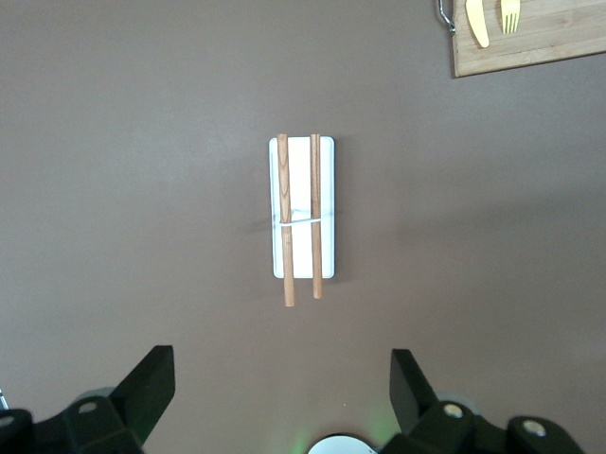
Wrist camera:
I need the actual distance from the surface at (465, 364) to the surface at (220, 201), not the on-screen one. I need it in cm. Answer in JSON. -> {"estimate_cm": 53.2}
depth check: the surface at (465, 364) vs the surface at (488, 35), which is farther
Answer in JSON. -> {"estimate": "surface at (465, 364)"}
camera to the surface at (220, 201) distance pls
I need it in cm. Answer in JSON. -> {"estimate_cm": 63.4}
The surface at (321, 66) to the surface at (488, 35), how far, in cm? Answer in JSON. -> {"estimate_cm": 25.4}
